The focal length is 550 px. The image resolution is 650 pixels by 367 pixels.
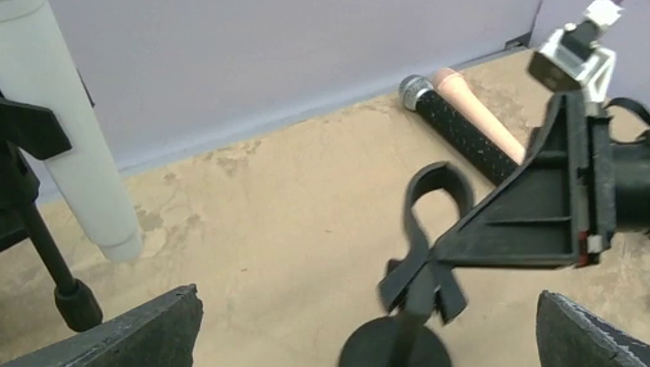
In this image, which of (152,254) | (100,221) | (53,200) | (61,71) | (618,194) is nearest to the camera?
(61,71)

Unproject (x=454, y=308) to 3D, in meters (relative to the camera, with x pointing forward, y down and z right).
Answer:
(0.314, 0.074, 0.076)

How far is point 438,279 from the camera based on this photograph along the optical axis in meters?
0.32

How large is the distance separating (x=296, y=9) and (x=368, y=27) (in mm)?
122

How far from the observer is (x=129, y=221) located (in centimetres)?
35.8

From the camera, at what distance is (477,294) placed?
0.58 meters

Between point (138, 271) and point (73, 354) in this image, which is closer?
point (73, 354)

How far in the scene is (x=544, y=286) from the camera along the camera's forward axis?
23.06 inches

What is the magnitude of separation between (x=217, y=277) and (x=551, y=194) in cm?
39.1

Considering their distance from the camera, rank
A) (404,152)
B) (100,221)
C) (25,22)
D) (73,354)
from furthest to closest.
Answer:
(404,152) → (100,221) → (25,22) → (73,354)

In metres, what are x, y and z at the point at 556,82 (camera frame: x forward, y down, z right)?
(0.357, -0.068, 0.156)

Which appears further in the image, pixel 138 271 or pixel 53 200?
pixel 53 200

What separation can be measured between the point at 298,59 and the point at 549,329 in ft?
2.22

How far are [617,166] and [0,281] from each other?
0.59 m

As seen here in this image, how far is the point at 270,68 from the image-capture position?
75.5 centimetres

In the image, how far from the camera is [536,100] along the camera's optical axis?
83.5 cm

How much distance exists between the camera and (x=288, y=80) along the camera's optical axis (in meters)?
0.78

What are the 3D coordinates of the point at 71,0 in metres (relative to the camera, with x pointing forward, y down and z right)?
(0.587, -0.179, -0.246)

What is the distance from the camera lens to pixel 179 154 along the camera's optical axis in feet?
2.44

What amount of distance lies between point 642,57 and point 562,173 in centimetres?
63.4

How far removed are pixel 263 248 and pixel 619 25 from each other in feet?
2.12

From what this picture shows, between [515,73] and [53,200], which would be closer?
[53,200]

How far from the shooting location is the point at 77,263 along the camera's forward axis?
24.16 inches
